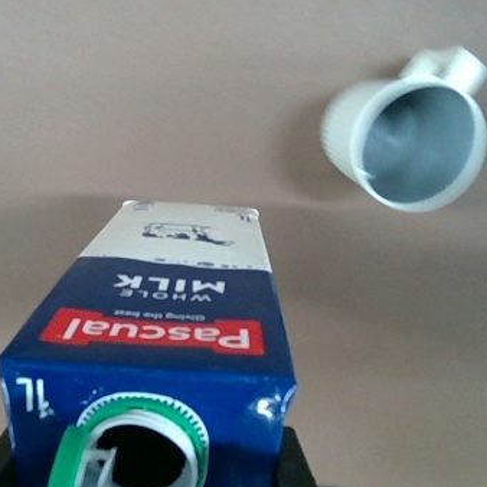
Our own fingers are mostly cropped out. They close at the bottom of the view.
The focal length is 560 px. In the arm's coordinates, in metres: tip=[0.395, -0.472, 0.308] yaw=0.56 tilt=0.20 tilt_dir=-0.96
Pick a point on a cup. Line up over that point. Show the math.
Cup: pixel (407, 136)
Going straight down, the gripper lands at: (151, 469)
Error right in the image ≈ 0.186 m
Error up in the image ≈ 0.071 m
Image right, in the arm's axes = (cos(yaw), sin(yaw)) = (cos(0.56), sin(0.56)) = (0.847, 0.531)
Image up, in the arm's axes = (-sin(yaw), cos(yaw)) = (-0.531, 0.847)
Move = error right * image right + error up * image up = 0.186 * (0.847, 0.531) + 0.071 * (-0.531, 0.847) = (0.120, 0.159) m
Target = tip + move = (0.395, -0.472) + (0.120, 0.159) = (0.515, -0.313) m
Distance to move = sqrt(0.120^2 + 0.159^2) = 0.199 m
Already lined up (within 0.02 m)? 0.199 >= 0.02, so no
